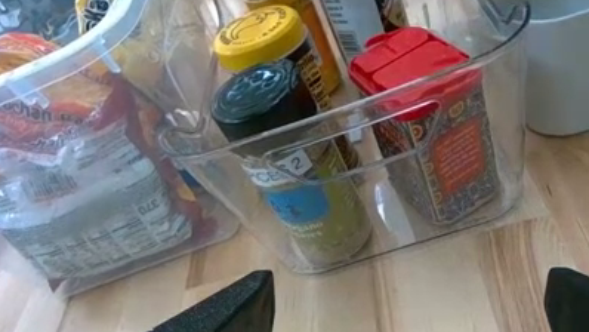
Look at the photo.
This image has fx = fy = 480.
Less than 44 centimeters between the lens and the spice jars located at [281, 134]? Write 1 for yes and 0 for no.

1

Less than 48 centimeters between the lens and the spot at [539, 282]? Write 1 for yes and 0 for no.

1

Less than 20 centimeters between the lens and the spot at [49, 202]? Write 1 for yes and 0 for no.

0

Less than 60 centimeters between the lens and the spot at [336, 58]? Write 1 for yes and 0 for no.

1

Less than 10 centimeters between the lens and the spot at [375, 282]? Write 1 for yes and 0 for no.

0

